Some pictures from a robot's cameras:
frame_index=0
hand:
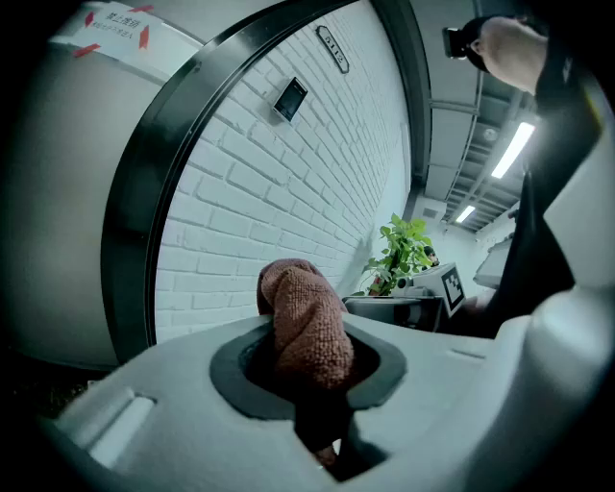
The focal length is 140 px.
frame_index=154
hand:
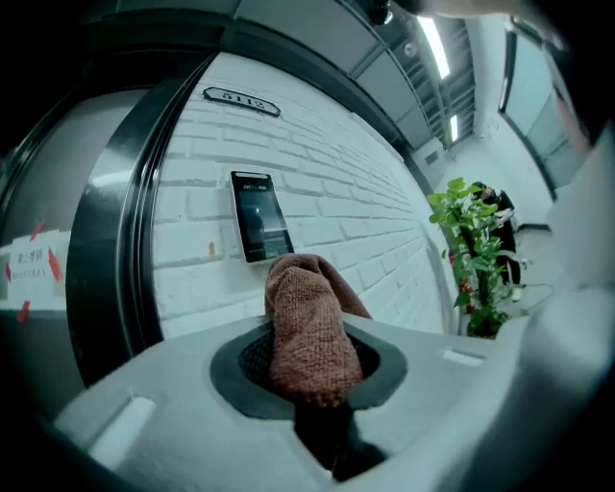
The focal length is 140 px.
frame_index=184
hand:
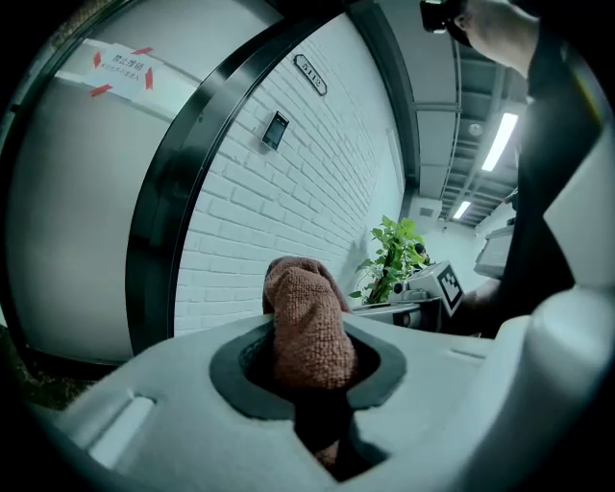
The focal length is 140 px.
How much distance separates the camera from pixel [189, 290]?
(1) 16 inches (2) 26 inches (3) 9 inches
(1) 16 inches
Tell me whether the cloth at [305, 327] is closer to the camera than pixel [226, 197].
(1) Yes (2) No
(1) Yes
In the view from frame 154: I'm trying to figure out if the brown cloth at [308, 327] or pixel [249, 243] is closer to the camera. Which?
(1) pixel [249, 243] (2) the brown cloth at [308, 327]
(2) the brown cloth at [308, 327]
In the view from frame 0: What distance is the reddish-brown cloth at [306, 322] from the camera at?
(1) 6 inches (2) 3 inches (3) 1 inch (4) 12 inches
(2) 3 inches
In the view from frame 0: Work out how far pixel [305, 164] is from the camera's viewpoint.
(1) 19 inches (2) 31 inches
(1) 19 inches
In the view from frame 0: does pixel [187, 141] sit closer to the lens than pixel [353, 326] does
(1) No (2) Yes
(1) No
